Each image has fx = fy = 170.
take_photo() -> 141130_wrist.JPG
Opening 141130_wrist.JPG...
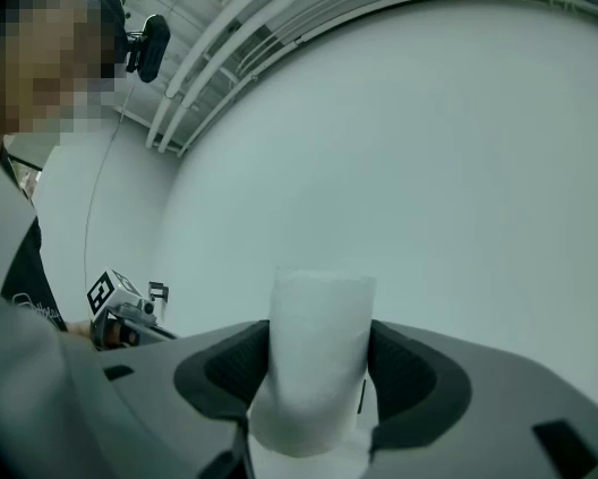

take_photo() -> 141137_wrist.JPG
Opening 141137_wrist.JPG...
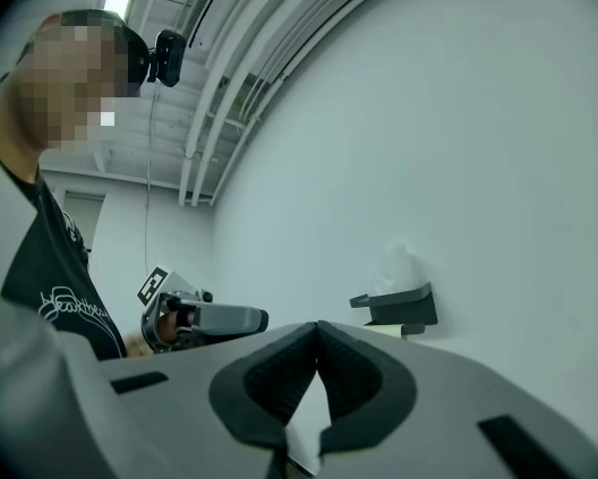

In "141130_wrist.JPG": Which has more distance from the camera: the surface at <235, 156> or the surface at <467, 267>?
The surface at <235, 156>.
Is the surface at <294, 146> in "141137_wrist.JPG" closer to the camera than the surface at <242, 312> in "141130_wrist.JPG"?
Nope.
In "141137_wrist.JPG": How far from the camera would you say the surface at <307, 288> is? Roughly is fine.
63 centimetres.
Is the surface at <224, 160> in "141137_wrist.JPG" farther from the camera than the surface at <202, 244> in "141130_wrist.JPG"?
Yep.
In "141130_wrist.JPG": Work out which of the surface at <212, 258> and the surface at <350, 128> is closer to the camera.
The surface at <350, 128>.
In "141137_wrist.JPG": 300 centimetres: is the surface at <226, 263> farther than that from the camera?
Nope.
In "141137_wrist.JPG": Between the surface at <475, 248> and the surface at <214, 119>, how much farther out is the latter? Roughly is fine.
95 centimetres.
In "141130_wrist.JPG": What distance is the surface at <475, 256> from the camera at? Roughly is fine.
16 centimetres.
